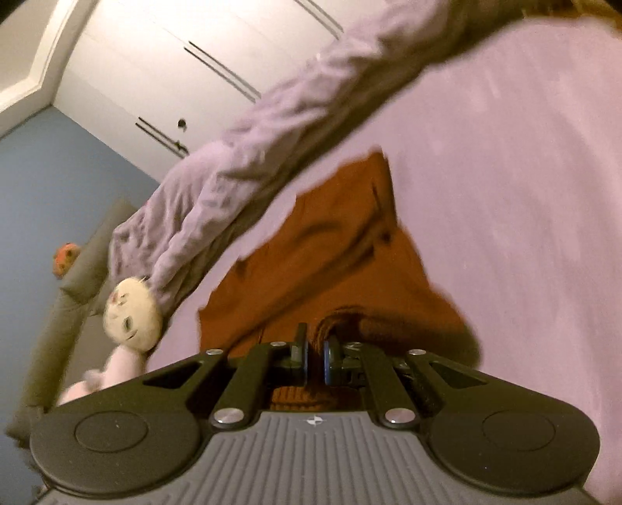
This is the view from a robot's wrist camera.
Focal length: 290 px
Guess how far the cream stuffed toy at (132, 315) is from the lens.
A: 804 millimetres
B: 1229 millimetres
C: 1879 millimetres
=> A
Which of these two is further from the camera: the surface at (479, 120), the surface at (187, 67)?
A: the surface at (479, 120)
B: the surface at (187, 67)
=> B
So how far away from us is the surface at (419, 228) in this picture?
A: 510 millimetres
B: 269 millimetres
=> B
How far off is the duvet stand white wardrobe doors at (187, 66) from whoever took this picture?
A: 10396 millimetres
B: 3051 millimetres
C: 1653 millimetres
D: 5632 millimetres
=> C
